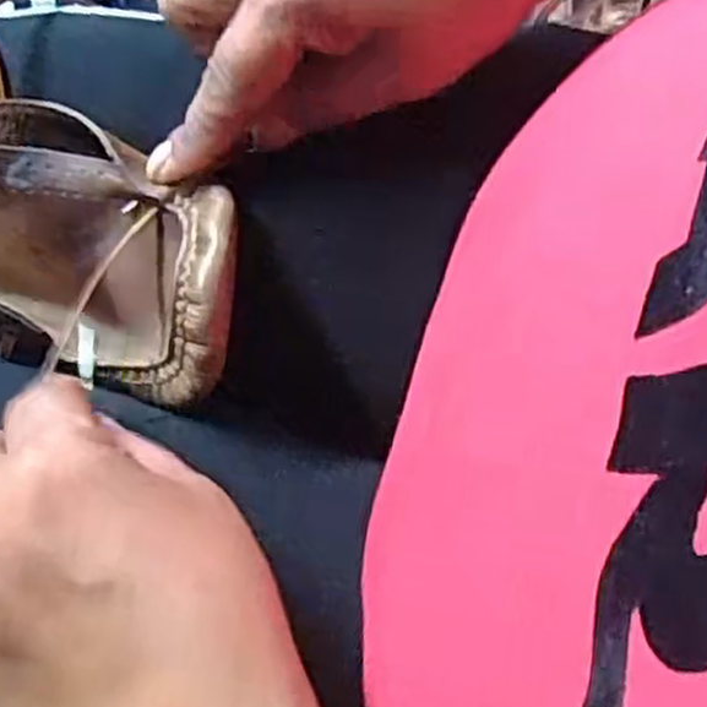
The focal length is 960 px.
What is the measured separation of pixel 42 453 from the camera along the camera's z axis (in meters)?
0.222

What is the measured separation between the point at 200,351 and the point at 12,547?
0.101 m

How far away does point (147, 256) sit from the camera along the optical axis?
319 mm

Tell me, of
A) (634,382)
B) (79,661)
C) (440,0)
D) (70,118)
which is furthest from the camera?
(70,118)

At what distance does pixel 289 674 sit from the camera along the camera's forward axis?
22.4 centimetres

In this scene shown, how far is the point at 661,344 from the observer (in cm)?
18.5

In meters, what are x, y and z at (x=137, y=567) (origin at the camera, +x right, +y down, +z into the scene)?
(-0.050, 0.050, 0.218)

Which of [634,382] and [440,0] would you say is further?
[440,0]

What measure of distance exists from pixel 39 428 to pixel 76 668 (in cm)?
5.9

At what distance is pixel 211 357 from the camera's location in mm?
299

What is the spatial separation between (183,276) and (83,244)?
47mm

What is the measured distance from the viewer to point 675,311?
0.612 feet

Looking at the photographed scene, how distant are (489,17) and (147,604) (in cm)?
18.7

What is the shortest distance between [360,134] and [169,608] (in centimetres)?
17.1

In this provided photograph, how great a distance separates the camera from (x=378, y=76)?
0.288m

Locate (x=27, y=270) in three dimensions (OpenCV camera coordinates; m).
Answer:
(-0.116, -0.030, 0.331)

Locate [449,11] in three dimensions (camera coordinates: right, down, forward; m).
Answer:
(0.026, -0.096, 0.277)

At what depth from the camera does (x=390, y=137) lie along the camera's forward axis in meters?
0.319

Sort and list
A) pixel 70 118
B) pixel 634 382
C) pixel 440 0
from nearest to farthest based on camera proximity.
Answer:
pixel 634 382, pixel 440 0, pixel 70 118

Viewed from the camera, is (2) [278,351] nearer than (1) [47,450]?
No

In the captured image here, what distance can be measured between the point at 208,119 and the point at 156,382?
0.293ft

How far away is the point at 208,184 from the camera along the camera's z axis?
1.032ft

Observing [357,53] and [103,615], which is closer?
[103,615]
